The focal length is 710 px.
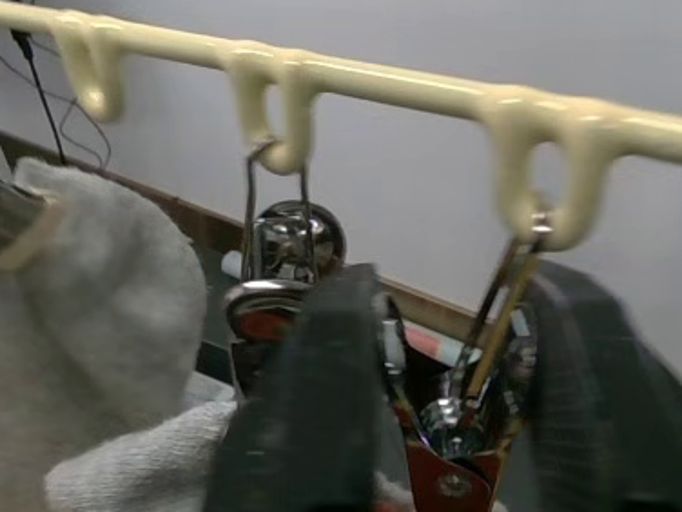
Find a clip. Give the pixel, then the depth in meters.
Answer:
[459,454], 0.096 meters

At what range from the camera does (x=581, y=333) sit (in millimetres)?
76

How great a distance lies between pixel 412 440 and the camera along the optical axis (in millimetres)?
96

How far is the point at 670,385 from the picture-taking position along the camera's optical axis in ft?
0.229

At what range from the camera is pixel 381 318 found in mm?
87

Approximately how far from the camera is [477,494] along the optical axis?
0.098 m

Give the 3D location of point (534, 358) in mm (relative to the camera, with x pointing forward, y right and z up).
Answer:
(86, 24, -12)

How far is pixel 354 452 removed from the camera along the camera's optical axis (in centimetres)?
6.5

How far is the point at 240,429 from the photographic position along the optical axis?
6.8cm

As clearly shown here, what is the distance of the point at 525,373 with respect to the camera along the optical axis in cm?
8.8
